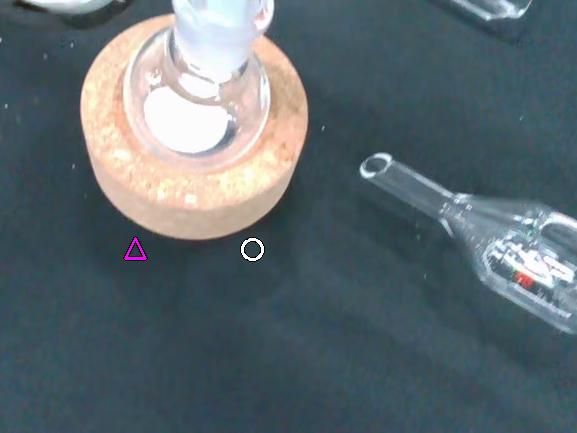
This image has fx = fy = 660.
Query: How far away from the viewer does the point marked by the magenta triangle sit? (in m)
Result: I'd estimate 0.238 meters.
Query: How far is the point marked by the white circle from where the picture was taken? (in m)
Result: About 0.246 meters from the camera.
